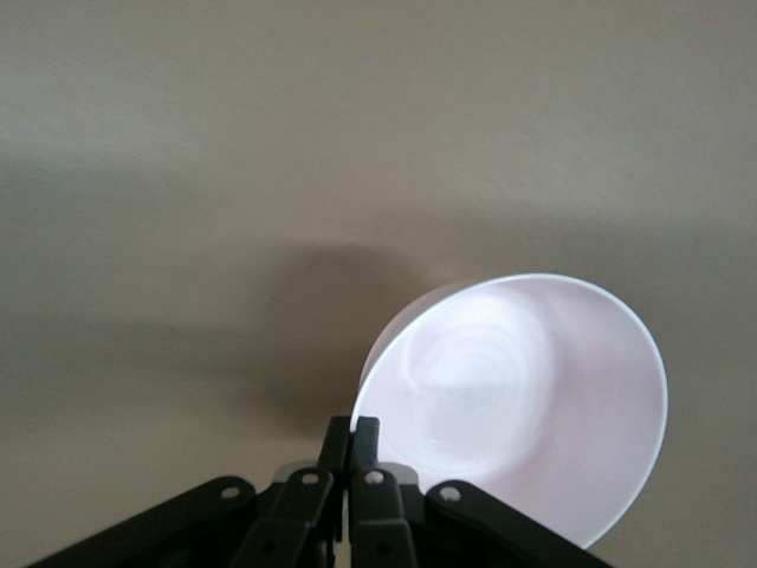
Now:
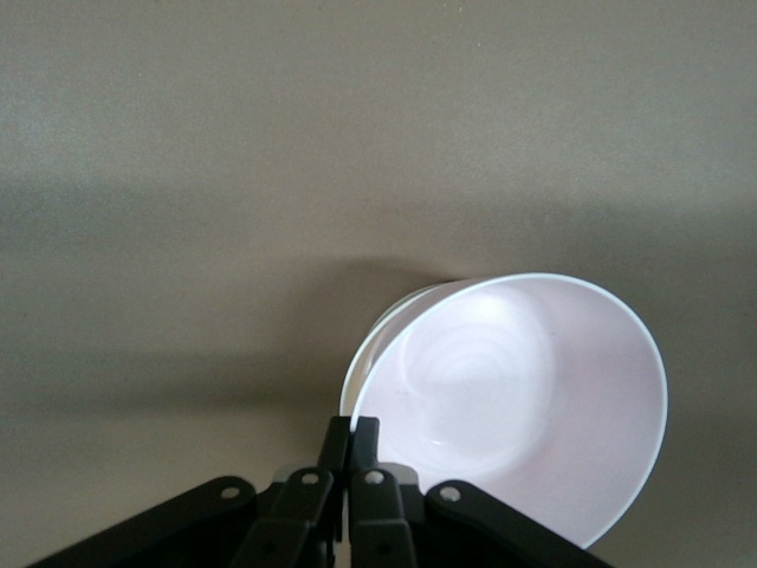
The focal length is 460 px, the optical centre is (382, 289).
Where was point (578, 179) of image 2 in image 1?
[636, 247]
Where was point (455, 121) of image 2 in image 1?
[542, 195]
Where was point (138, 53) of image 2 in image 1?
[296, 127]
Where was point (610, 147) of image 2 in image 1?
[664, 222]
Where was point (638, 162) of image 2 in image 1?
[685, 236]
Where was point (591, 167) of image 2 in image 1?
[647, 238]
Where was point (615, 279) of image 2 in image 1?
[658, 330]
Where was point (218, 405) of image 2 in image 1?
[325, 416]
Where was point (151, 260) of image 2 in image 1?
[285, 294]
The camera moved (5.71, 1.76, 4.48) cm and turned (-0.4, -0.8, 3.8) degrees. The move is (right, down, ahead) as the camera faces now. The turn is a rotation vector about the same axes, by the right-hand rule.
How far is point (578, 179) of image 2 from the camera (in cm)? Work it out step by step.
Same point in image 1: (636, 247)
Lens distortion: small
Corrected for the turn = (636, 247) rotated by (0.4, 0.8, -3.8) degrees = (641, 226)
Disparity in x = 641 - 578 = 63 px
Pixels from centre = 641 - 382 = 259 px
Depth = (focal length * move right - pixels from centre * move ahead) / disparity = (460 * 5.71 - 259 * 4.48) / 63 = (2626.6 - 1160.32) / 63 = 1466.28 / 63 = 23.3 cm
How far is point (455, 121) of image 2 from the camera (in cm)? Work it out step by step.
Same point in image 1: (542, 195)
Lens distortion: small
Corrected for the turn = (542, 195) rotated by (0.4, 0.8, -3.8) degrees = (543, 180)
Disparity in x = 543 - 455 = 88 px
Pixels from centre = 543 - 382 = 161 px
Depth = (focal length * move right - pixels from centre * move ahead) / disparity = (460 * 5.71 - 161 * 4.48) / 88 = (2626.6 - 721.28) / 88 = 1905.32 / 88 = 21.7 cm
